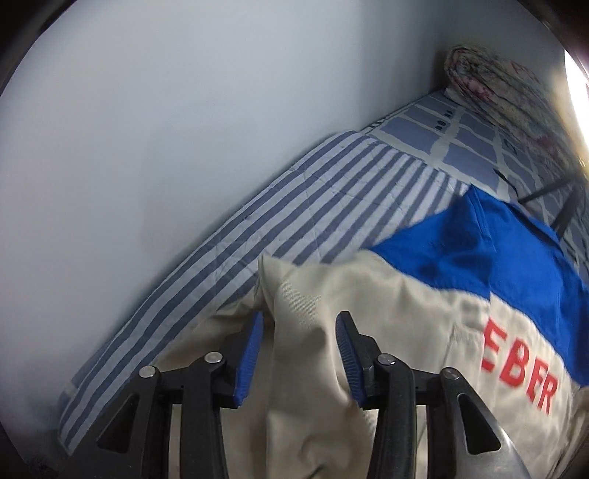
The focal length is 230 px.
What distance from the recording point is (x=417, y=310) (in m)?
0.16

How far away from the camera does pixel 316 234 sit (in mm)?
236

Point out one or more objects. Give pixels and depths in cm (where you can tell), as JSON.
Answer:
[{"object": "red lettering", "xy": [522, 372]}, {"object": "rolled quilt", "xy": [496, 85]}, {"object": "striped bed sheet", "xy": [294, 206], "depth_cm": 26.3}, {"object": "wall", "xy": [183, 110], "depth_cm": 16.9}, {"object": "blue yoke", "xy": [489, 251], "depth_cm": 19.5}]

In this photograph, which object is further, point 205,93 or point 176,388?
point 205,93

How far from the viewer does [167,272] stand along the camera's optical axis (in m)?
0.27

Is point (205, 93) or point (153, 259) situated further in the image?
point (153, 259)

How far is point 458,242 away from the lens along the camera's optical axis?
208 millimetres

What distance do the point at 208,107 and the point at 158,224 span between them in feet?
0.46

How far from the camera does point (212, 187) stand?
25.8 centimetres

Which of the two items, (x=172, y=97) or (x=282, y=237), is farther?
(x=282, y=237)

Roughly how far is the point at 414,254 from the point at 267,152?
0.23 metres

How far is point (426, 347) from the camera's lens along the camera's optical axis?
14.5cm

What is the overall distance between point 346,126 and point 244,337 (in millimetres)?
432

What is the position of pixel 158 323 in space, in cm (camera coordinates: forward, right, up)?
(20.5, -14.5, -7.4)

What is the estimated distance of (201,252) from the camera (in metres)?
0.25

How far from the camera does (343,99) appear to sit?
1.101 feet

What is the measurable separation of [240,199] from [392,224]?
0.20 metres

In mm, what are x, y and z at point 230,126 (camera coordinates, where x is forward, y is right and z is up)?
(223, -72, 144)
